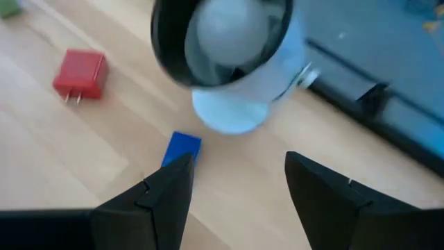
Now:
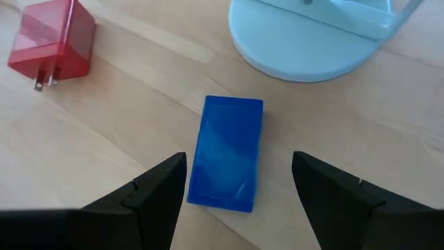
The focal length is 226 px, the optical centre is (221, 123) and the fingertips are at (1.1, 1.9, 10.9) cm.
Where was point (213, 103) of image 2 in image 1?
[177, 135]
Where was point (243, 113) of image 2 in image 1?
[191, 143]
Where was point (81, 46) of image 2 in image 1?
[100, 82]
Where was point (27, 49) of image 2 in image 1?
[67, 78]
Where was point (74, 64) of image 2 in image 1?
[94, 92]
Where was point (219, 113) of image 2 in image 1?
[179, 141]
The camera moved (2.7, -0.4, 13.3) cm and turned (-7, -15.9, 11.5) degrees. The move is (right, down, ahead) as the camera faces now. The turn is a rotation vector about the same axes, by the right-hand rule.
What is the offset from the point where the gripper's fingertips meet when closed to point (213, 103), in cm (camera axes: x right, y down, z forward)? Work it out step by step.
In image 1: (177, 135)
Lens distortion: small
With the camera's turn undone = (177, 135) rotated by (7, 15.9, -11.5) degrees = (240, 110)
Disparity in x = 240 − 213 = 27 px
Pixels from centre = 240 − 221 = 19 px
Depth = (focal length × move right − pixels from centre × move ahead) ÷ disparity = (226 × 2.7 − 19 × 13.3) ÷ 27 = (610.2 − 252.7) ÷ 27 = 357.5 ÷ 27 = 13.2 cm
Right of the camera = (x − centre x) × depth ÷ focal length = (213 − 221) × 13.2 ÷ 226 = -0.5 cm
Down from the camera = (y − centre y) × depth ÷ focal length = (103 − 123) × 13.2 ÷ 226 = -1.2 cm
From the fingertips = (right, down, depth) − fingertips = (-0.5, -1.2, 13.2) − (1.1, 1.9, 10.9) = (-1.6, -3.1, 2.3) cm
Between the fingers? no
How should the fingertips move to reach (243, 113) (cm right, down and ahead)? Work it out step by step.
In image 1: (191, 143)
Lens distortion: small, but the parallax is too slight for a reliable depth
Depth by eye ≈ 12.6 cm
Right of the camera = (x − centre x) × depth ÷ focal length = (243 − 221) × 12.6 ÷ 226 = 1.2 cm
Down from the camera = (y − centre y) × depth ÷ focal length = (113 − 123) × 12.6 ÷ 226 = -0.6 cm
From the fingertips = (right, down, depth) − fingertips = (1.2, -0.6, 12.6) − (1.1, 1.9, 10.9) = (0.1, -2.5, 1.7) cm
Between the fingers? no
